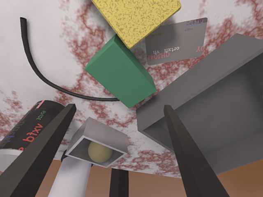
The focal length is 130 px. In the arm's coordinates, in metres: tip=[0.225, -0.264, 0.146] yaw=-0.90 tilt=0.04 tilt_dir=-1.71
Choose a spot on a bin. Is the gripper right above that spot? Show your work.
Bin: at (217, 108)
Where the gripper would land: (121, 78)
Error right in the image ≈ 0.198 m
Error up in the image ≈ -0.091 m
Image right, in the arm's axes = (cos(yaw), sin(yaw)) = (cos(-0.90), sin(-0.90)) = (0.622, -0.783)
Image up, in the arm's axes = (-sin(yaw), cos(yaw)) = (0.783, 0.622)
Move = error right × image right + error up × image up = 0.198 × (0.622, -0.783) + (-0.091) × (0.783, 0.622) = (0.052, -0.212) m
Goal = tip + move = (0.225, -0.264) + (0.052, -0.212) = (0.277, -0.476) m
Length of the move = √(0.052² + (-0.212)²) = 0.218 m
Lined up (within 0.02 m)? 0.218 ≥ 0.02, so no
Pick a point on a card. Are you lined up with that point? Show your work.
Card: at (176, 41)
Where the gripper would land: (121, 78)
Error right in the image ≈ 0.080 m
Error up in the image ≈ 0.037 m
Image right, in the arm's axes = (cos(yaw), sin(yaw)) = (cos(-0.90), sin(-0.90)) = (0.622, -0.783)
Image up, in the arm's axes = (-sin(yaw), cos(yaw)) = (0.783, 0.622)
Move = error right × image right + error up × image up = 0.080 × (0.622, -0.783) + 0.037 × (0.783, 0.622) = (0.079, -0.040) m
Goal = tip + move = (0.225, -0.264) + (0.079, -0.040) = (0.304, -0.304) m
Length of the move = √(0.079² + (-0.040)²) = 0.089 m
Lined up (within 0.02 m)? 0.089 ≥ 0.02, so no
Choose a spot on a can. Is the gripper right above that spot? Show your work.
Can: at (27, 130)
Where the gripper would land: (121, 78)
Error right in the image ≈ -0.137 m
Error up in the image ≈ -0.069 m
Image right, in the arm's axes = (cos(yaw), sin(yaw)) = (cos(-0.90), sin(-0.90)) = (0.622, -0.783)
Image up, in the arm's axes = (-sin(yaw), cos(yaw)) = (0.783, 0.622)
Move = error right × image right + error up × image up = -0.137 × (0.622, -0.783) + (-0.069) × (0.783, 0.622) = (-0.139, 0.064) m
Goal = tip + move = (0.225, -0.264) + (-0.139, 0.064) = (0.086, -0.200) m
Length of the move = √((-0.139)² + 0.064²) = 0.153 m
Lined up (within 0.02 m)? 0.153 ≥ 0.02, so no
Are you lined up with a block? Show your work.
Block: at (121, 72)
Where the gripper would land: (121, 78)
Error right in the image ≈ 0.000 m
Error up in the image ≈ 0.009 m
Image right, in the arm's axes = (cos(yaw), sin(yaw)) = (cos(-0.90), sin(-0.90)) = (0.622, -0.783)
Image up, in the arm's axes = (-sin(yaw), cos(yaw)) = (0.783, 0.622)
Move = error right × image right + error up × image up = 0.000 × (0.622, -0.783) + 0.009 × (0.783, 0.622) = (0.007, 0.006) m
Goal = tip + move = (0.225, -0.264) + (0.007, 0.006) = (0.232, -0.258) m
Length of the move = √(0.007² + 0.006²) = 0.009 m
Lined up (within 0.02 m)? 0.009 < 0.02, so yes
